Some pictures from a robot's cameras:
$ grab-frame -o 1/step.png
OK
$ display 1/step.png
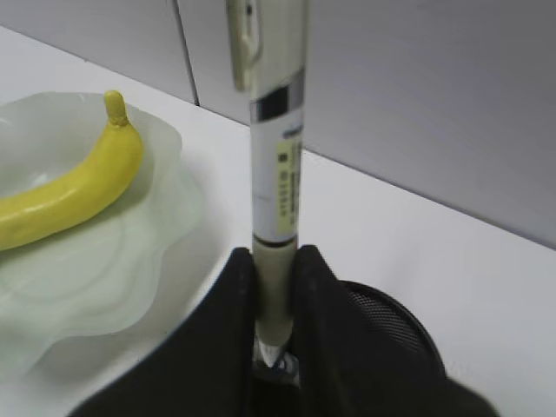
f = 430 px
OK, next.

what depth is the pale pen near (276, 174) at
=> Close to 3.6 inches.
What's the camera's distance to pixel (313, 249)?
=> 4.6 inches, roughly.
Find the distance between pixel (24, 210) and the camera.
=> The depth is 11.3 inches.
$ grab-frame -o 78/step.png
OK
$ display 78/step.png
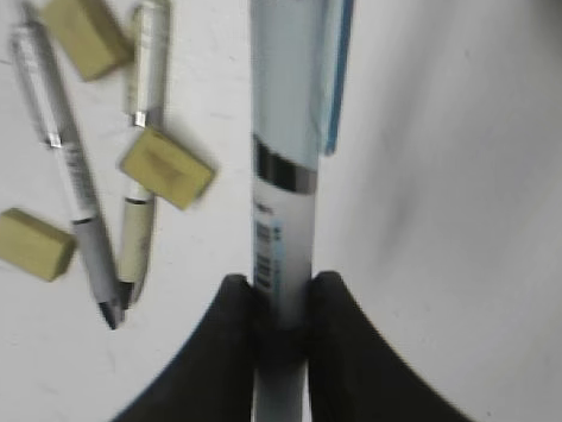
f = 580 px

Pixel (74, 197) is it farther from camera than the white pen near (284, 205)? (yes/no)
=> Yes
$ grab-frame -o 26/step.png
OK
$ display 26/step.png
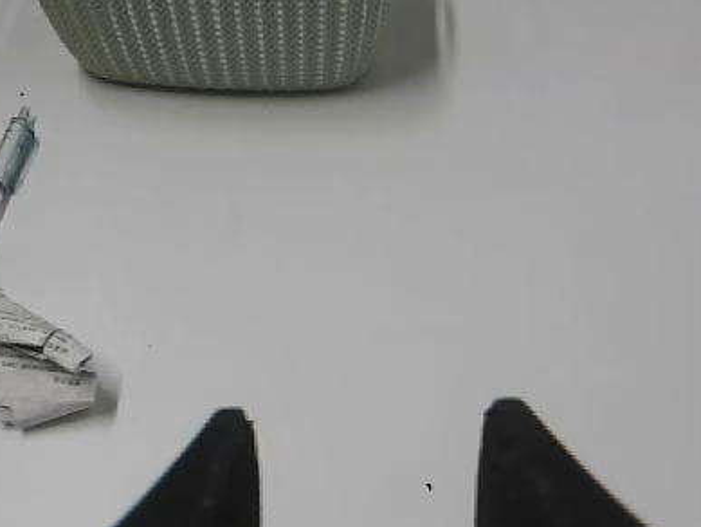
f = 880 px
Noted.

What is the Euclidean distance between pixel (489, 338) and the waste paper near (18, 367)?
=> The distance is about 8.0 inches.
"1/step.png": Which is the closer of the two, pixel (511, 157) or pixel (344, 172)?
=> Pixel (511, 157) is nearer.
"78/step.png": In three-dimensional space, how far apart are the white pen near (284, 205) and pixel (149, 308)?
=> ~7.6 inches
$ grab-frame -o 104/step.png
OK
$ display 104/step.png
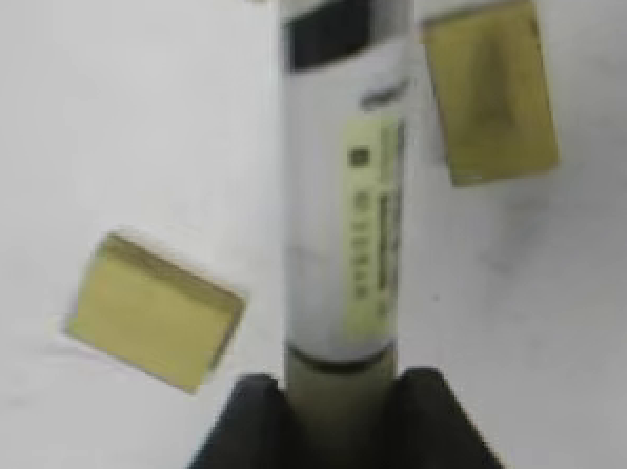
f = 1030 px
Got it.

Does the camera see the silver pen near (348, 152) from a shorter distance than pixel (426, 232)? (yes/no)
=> Yes
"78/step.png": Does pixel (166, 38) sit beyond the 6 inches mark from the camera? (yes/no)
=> Yes
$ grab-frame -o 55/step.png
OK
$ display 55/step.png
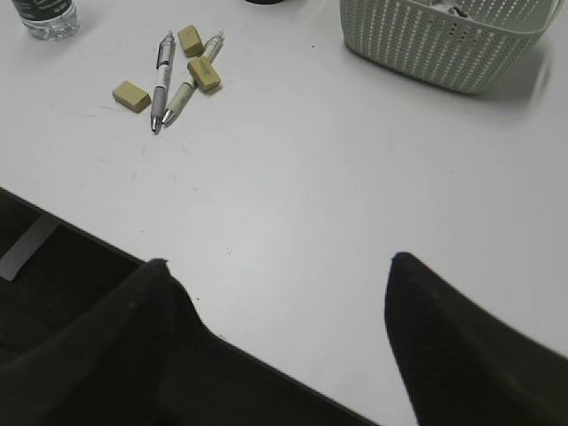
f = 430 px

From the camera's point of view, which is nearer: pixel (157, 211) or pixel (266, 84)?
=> Pixel (157, 211), by the look of it.
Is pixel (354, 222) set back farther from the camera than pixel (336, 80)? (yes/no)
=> No
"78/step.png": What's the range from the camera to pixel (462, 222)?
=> About 9.7 inches from the camera.
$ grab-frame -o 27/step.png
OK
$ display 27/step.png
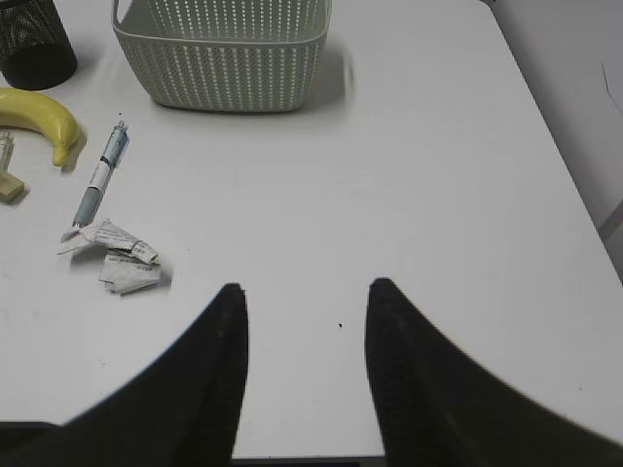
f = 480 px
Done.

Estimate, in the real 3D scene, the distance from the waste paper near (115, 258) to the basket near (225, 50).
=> It's about 8.1 inches.
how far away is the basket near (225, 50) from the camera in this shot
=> About 17.0 inches from the camera.
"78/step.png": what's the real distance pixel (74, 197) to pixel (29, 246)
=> I get 1.1 inches.
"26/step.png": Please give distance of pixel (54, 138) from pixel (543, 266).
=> About 10.6 inches.
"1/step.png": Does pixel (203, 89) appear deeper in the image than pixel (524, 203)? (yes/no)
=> Yes
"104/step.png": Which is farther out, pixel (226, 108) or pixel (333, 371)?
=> Pixel (226, 108) is further away.
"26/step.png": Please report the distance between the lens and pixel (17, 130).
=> 19.1 inches from the camera.
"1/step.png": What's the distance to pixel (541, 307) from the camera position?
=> It's 11.1 inches away.
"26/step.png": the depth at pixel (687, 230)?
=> Maybe 17.4 inches.
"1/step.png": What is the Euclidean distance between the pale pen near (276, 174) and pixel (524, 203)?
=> Best guess: 10.4 inches.
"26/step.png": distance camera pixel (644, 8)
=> Its depth is about 22.0 inches.
